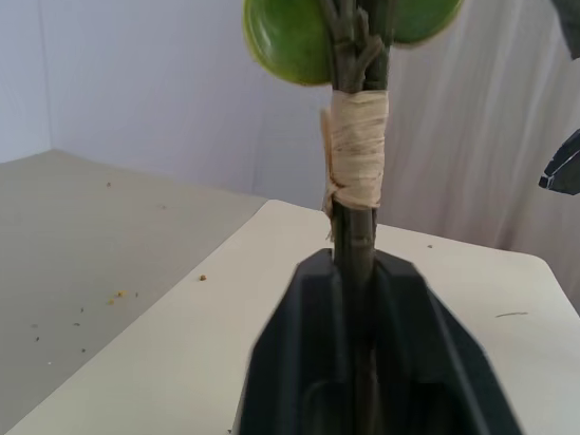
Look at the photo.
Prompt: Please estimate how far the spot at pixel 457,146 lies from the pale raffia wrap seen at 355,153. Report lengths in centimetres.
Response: Approx. 110.0 cm

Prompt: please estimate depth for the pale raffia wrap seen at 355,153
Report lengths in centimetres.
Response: Approx. 8.4 cm

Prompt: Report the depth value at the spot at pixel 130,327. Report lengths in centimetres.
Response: Approx. 33.6 cm

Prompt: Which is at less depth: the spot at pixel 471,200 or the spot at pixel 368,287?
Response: The spot at pixel 368,287

